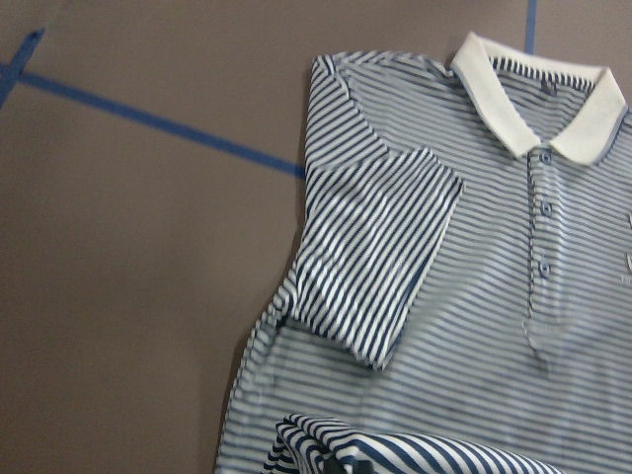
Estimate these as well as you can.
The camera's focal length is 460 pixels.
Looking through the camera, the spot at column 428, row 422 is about 32 cm away.
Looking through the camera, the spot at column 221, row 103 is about 35 cm away.
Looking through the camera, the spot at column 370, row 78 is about 38 cm away.
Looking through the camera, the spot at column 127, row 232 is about 31 cm away.
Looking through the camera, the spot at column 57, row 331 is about 29 cm away.
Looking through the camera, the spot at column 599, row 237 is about 41 cm away.
